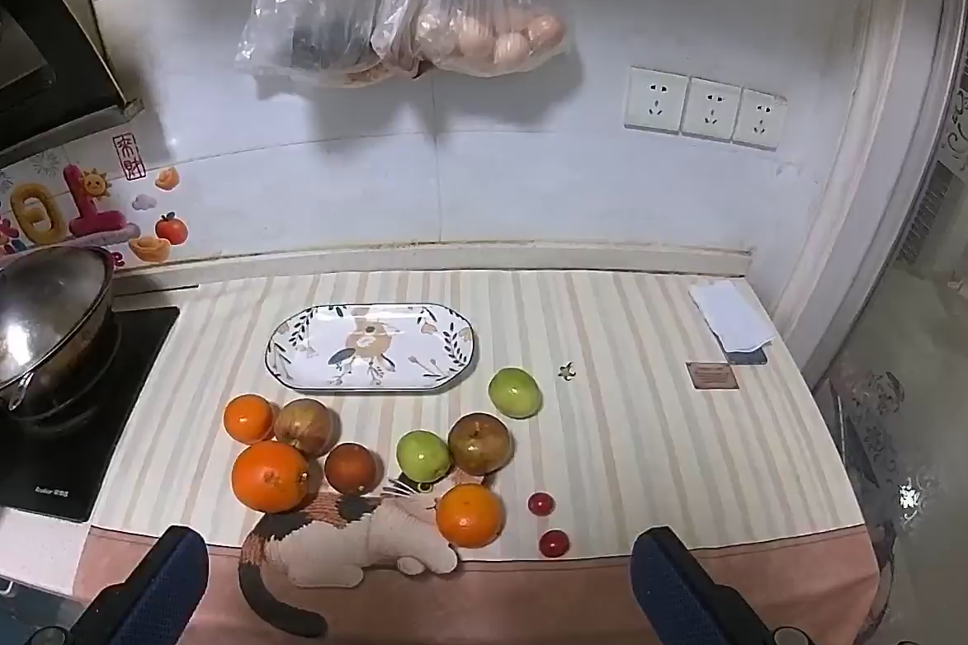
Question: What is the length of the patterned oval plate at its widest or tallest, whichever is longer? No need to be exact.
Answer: I'd guess 281 mm.

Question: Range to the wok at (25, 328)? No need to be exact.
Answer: It's about 526 mm away.

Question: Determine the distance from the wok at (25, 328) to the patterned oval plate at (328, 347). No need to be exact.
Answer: They're about 430 mm apart.

